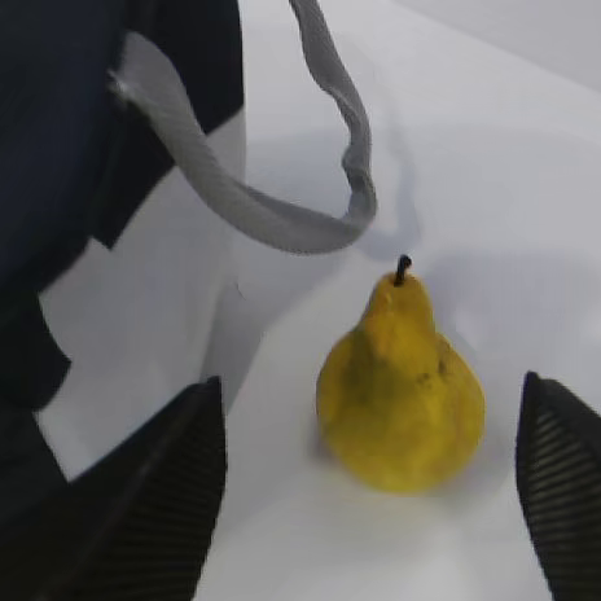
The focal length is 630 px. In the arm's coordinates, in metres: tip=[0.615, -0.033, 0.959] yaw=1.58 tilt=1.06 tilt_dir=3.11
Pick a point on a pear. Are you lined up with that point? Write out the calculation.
Pear: at (399, 395)
Going straight down, the gripper lands at: (336, 595)
Offset right in the image ≈ 0.021 m
Offset up in the image ≈ 0.058 m
Image right, in the arm's axes = (cos(yaw), sin(yaw)) = (cos(1.58), sin(1.58)) = (-0.009, 1.000)
Image up, in the arm's axes = (-sin(yaw), cos(yaw)) = (-1.000, -0.009)
Move = offset right · image right + offset up · image up = 0.021 · (-0.009, 1.000) + 0.058 · (-1.000, -0.009) = (-0.058, 0.020) m
Goal = tip + move = (0.615, -0.033) + (-0.058, 0.020) = (0.557, -0.013) m
Length of the move = √((-0.058)² + 0.020²) = 0.061 m
Lined up (within 0.02 m)? 0.061 ≥ 0.02, so no
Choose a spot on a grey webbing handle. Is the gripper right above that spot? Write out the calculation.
Grey webbing handle: at (306, 231)
Going straight down, the gripper lands at: (336, 595)
Offset right in the image ≈ -0.015 m
Offset up in the image ≈ 0.084 m
Image right, in the arm's axes = (cos(yaw), sin(yaw)) = (cos(1.58), sin(1.58)) = (-0.009, 1.000)
Image up, in the arm's axes = (-sin(yaw), cos(yaw)) = (-1.000, -0.009)
Move = offset right · image right + offset up · image up = -0.015 · (-0.009, 1.000) + 0.084 · (-1.000, -0.009) = (-0.084, -0.016) m
Goal = tip + move = (0.615, -0.033) + (-0.084, -0.016) = (0.531, -0.049) m
Length of the move = √((-0.084)² + (-0.016)²) = 0.086 m
Lined up (within 0.02 m)? 0.086 ≥ 0.02, so no
